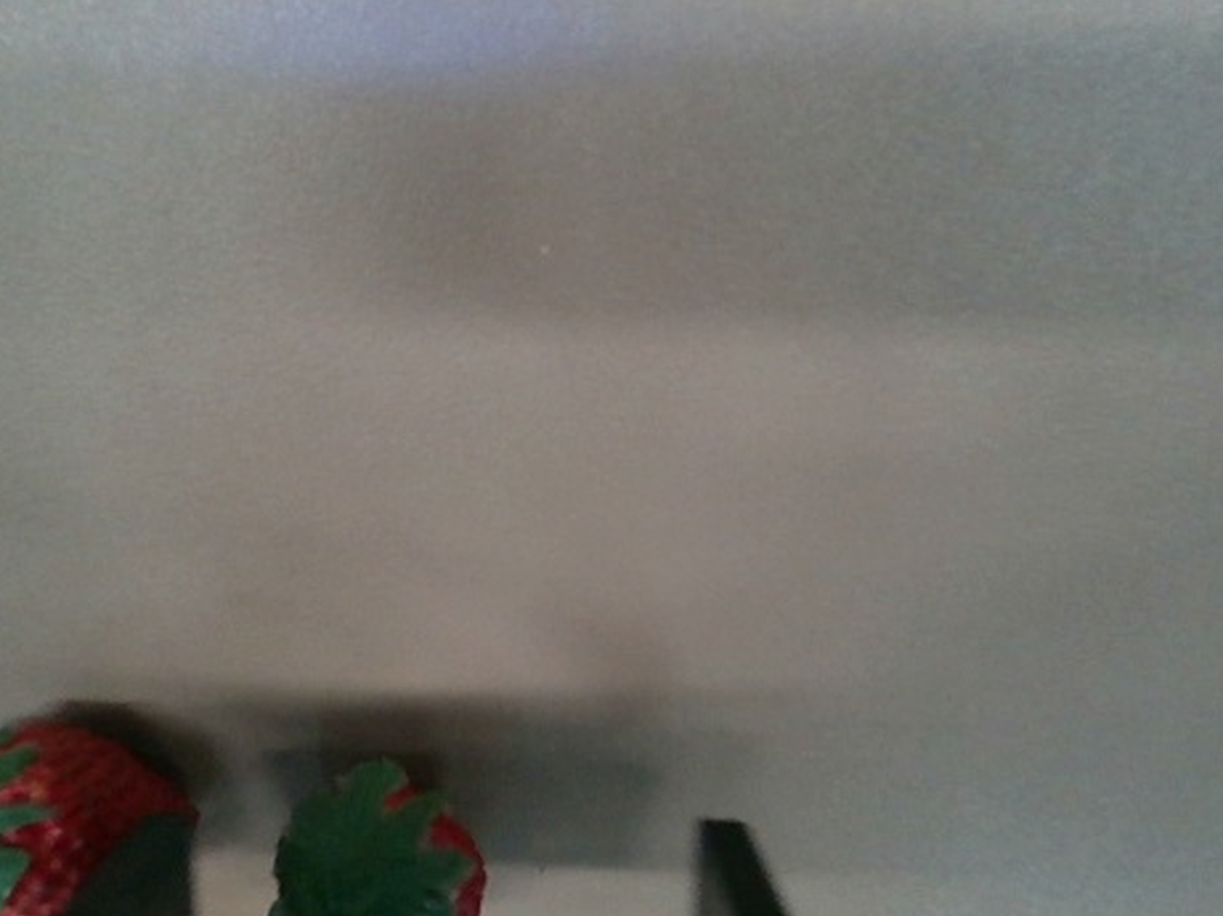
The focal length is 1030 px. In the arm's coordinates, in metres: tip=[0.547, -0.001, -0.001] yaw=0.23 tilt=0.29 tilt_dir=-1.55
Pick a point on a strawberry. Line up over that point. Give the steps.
Strawberry: pixel (380, 872)
Where the gripper would land: (451, 853)
Gap right in the picture: about -0.009 m
Gap up in the picture: about 0.010 m
Picture right, in the arm's axes = (cos(yaw), sin(yaw)) = (cos(0.23), sin(0.23)) = (0.974, 0.228)
Picture up, in the arm's axes = (-sin(yaw), cos(yaw)) = (-0.228, 0.974)
Move = gap right * picture right + gap up * picture up = -0.009 * (0.974, 0.228) + 0.010 * (-0.228, 0.974) = (-0.011, 0.008) m
Target = tip + move = (0.547, -0.001) + (-0.011, 0.008) = (0.536, 0.007) m
Length of the move = sqrt((-0.011)^2 + 0.008^2) = 0.014 m
Lined up before moving (within 0.02 m)? 0.014 < 0.02, so yes
